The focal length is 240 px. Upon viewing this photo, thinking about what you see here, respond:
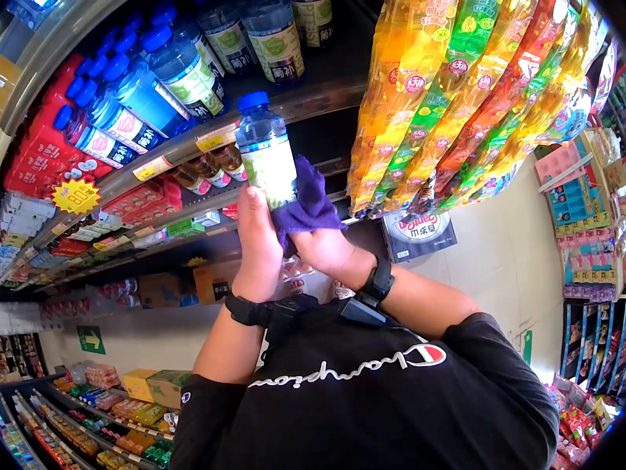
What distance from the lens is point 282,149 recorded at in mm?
284

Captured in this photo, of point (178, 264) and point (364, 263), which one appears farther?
point (178, 264)

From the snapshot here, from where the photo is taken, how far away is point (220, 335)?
11.70 inches

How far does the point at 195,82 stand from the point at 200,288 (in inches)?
42.17

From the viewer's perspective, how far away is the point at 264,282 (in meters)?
0.30

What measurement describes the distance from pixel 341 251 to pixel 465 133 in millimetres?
261

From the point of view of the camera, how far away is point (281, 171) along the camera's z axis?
0.29m

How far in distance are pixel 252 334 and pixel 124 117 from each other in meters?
0.37

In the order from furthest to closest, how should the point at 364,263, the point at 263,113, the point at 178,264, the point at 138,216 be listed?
the point at 178,264
the point at 138,216
the point at 364,263
the point at 263,113

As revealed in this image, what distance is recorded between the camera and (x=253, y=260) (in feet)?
0.96

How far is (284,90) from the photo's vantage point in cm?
32.9

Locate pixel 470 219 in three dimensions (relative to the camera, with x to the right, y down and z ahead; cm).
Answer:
(82.4, -7.0, 105.5)

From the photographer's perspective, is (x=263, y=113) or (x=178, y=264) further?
(x=178, y=264)

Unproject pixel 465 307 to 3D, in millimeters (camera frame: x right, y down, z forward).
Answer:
(216, 103, 279)

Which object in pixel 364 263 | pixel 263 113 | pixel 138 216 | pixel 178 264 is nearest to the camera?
pixel 263 113

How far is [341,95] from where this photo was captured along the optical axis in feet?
1.16

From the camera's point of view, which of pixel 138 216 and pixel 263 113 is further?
pixel 138 216

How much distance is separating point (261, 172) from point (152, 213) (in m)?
0.52

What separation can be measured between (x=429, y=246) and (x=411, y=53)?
1128mm

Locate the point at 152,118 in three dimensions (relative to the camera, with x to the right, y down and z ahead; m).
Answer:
(-0.257, -0.186, 0.288)

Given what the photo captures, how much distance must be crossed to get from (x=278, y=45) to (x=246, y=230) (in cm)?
24.7

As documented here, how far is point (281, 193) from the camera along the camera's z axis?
0.30 m

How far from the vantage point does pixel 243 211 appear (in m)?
0.30
